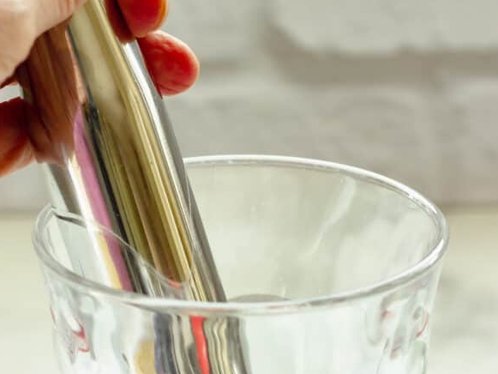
what depth is the point at [351, 272] at
A rough figure will do. Answer: 46 cm
distance from camera to the glass rim @ [255, 304]? A rough figure will do. Answer: 38 cm
Depth to the point at [118, 178], please. A rough figure will do. Answer: 41 cm
Distance, the point at [214, 197] to the glass rim @ [255, 304]? A rough figure will do. Answer: 9 cm
How far into the scene is the point at [214, 197], counting from the camera? A rough figure will do. Answer: 46 cm
Find the depth of the point at [93, 143]. A rough figure will do. Answer: 41 cm
